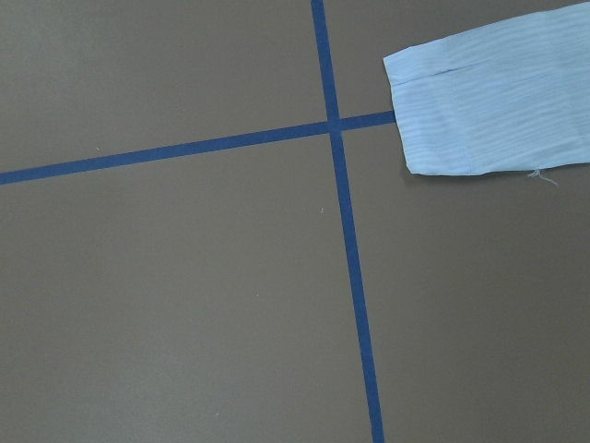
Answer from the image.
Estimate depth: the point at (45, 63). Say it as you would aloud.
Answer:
Thirty-six centimetres.
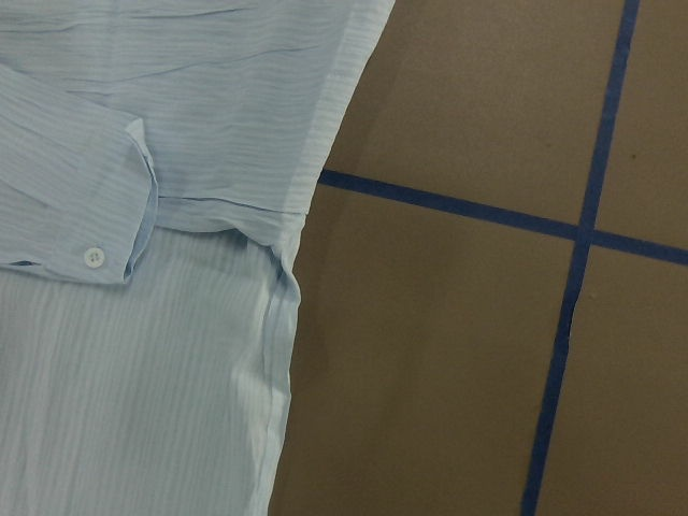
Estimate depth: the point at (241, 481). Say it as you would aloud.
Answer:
Twenty-nine centimetres.
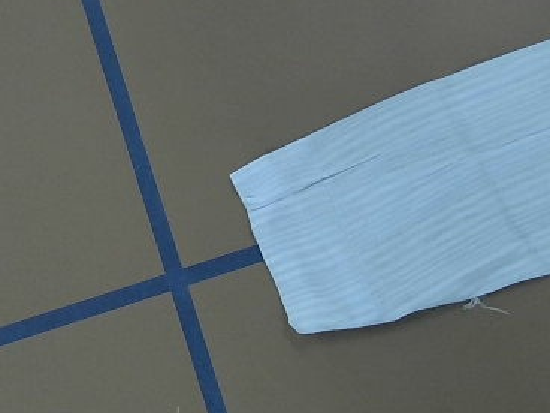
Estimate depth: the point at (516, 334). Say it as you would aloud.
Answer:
Thirty-nine centimetres.
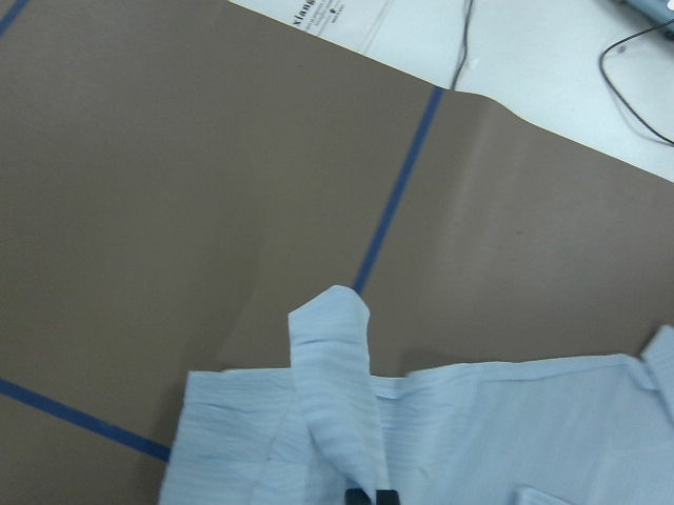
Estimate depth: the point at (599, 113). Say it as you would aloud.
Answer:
Sixty-three centimetres.
